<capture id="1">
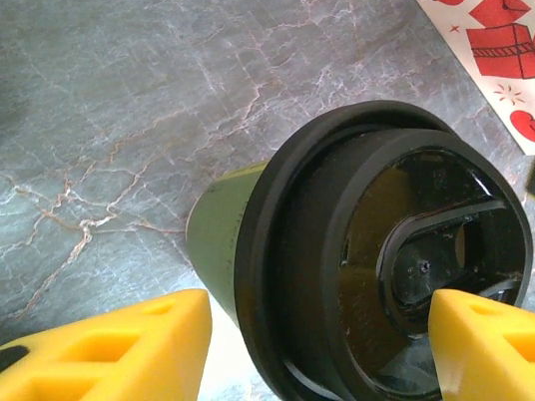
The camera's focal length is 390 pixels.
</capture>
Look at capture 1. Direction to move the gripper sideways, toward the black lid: right.
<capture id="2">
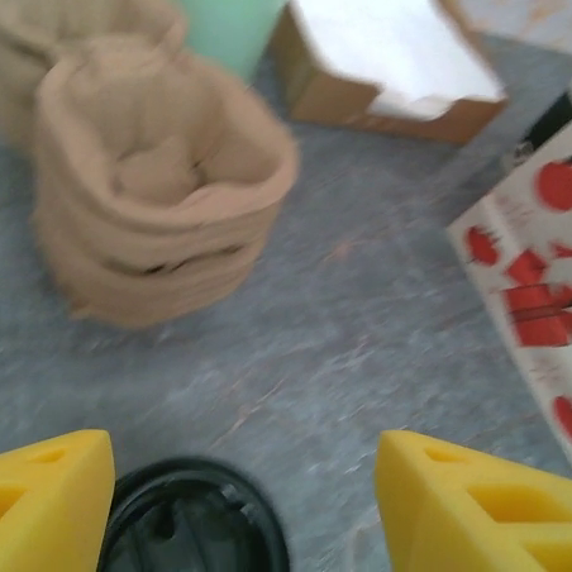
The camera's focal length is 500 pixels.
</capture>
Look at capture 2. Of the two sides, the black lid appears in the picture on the left.
